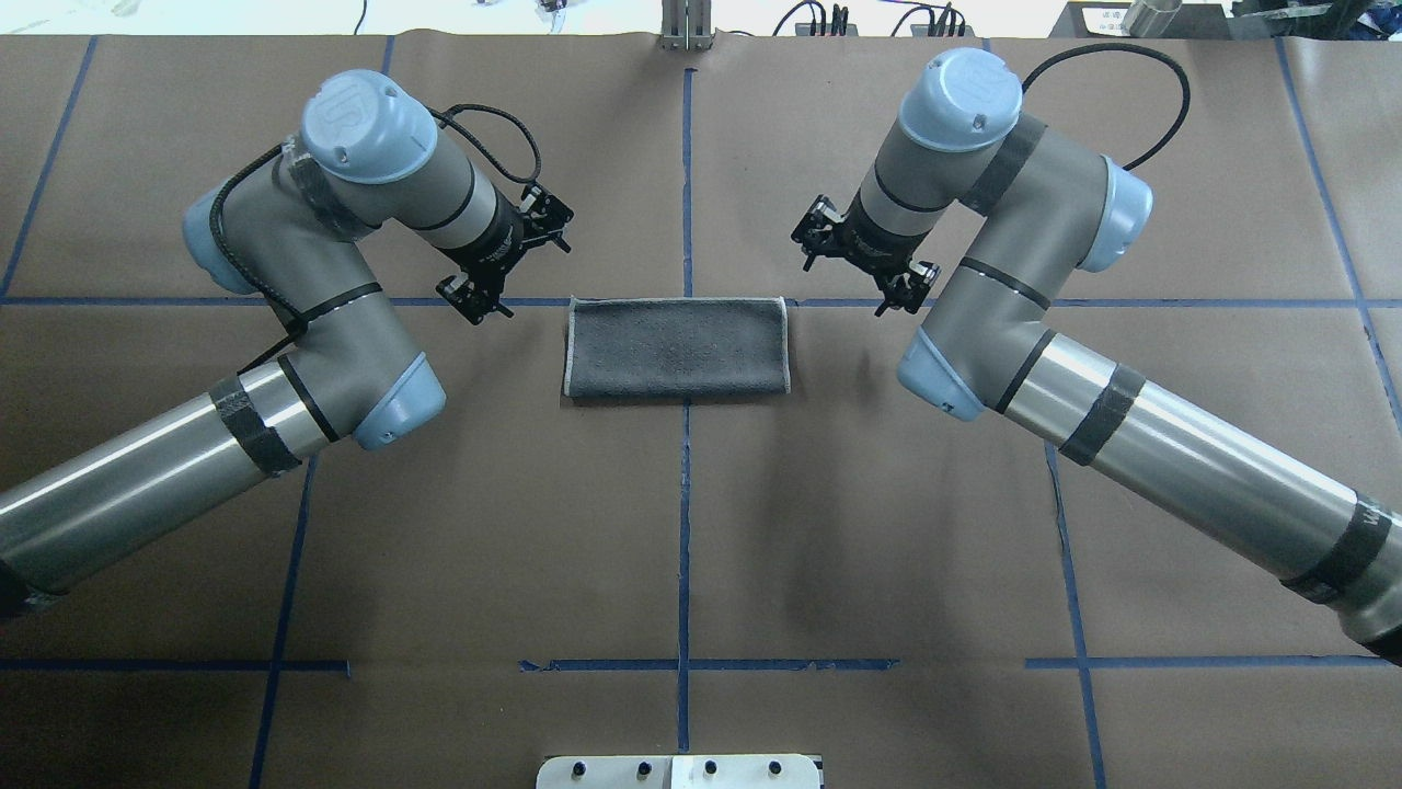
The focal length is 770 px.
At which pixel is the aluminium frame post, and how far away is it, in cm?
(686, 24), 98.9 cm
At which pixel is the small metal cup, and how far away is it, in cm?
(1144, 19), 108.2 cm
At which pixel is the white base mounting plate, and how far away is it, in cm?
(616, 770), 70.6 cm
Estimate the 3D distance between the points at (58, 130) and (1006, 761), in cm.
133.0
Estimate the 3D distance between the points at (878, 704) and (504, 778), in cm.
36.2
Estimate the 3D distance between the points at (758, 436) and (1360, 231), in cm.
78.8
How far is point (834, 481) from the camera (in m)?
0.822
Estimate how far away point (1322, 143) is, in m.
0.985
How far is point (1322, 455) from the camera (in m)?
0.838
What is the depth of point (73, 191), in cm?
93.9
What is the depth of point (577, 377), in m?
0.848
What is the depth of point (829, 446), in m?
0.838
